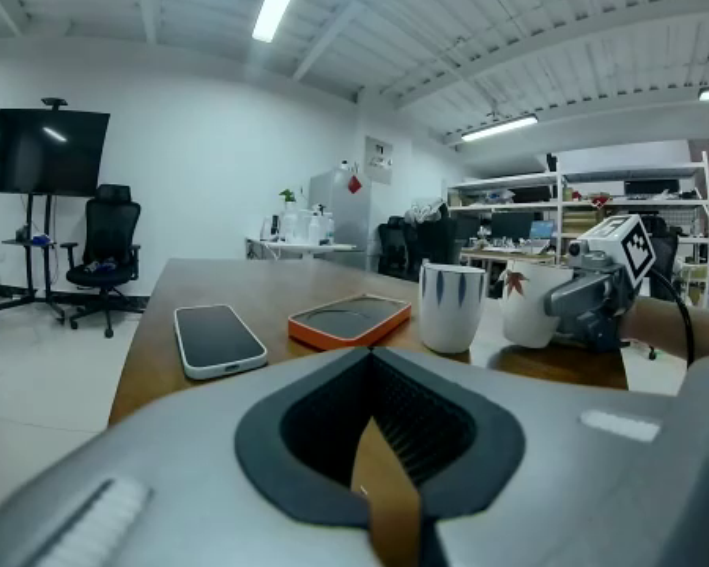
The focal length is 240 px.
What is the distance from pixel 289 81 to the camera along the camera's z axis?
7.252 ft

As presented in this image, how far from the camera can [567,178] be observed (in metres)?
2.491

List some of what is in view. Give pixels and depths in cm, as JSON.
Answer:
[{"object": "striped cup", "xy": [452, 307], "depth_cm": 25.2}]

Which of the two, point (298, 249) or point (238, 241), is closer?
point (298, 249)

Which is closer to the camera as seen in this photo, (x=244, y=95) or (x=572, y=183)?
(x=244, y=95)

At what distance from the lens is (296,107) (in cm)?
235.6

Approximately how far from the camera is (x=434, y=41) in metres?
1.592

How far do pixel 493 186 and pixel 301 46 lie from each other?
3.569 metres

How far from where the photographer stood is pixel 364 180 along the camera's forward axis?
246.9cm

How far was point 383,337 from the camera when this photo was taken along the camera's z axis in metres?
0.302

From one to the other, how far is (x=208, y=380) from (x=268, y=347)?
78 mm

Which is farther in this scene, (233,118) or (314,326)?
(233,118)

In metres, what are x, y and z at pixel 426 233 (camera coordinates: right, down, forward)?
(0.669, -0.451, 2.122)

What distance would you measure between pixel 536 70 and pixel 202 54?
12.734 feet

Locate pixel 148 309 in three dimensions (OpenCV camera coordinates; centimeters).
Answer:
(-29.8, 5.0, 29.4)

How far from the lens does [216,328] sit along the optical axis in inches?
10.09

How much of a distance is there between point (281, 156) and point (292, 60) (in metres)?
1.290

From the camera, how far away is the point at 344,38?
170.1cm
